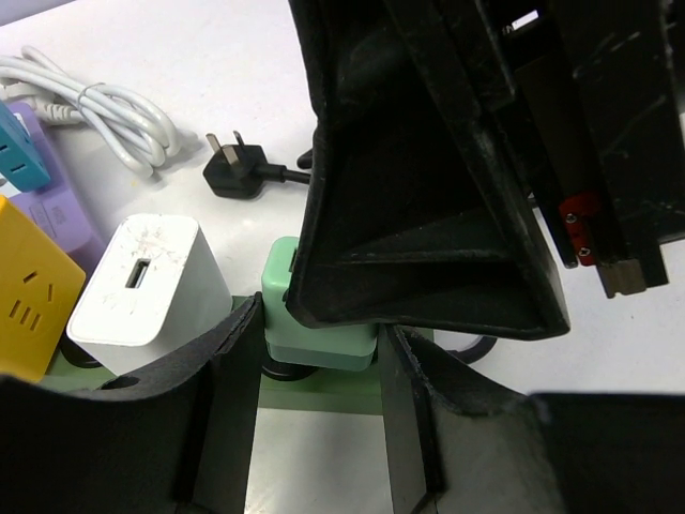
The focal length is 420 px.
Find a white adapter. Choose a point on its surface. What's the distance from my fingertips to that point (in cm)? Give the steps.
Where the fingertips would meet: pixel (324, 309), depth ≈ 14.9 cm
White adapter: pixel (155, 293), depth ≈ 13.9 cm
Forward = object depth − fingertip depth = 13.9 − 14.9 = -1.0 cm
Right of the fingertips ≈ -5.6 cm
Down from the fingertips ≈ -0.6 cm
Total distance = √(forward² + right² + down²) = √((-1.0)² + (-5.6)² + (-0.6)²) = 5.7 cm
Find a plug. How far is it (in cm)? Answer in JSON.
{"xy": [237, 171], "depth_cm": 26.6}
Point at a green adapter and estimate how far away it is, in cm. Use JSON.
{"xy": [340, 347], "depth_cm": 14.7}
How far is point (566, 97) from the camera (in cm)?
6.6
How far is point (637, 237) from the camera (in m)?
0.068
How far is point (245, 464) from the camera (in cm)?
11.5
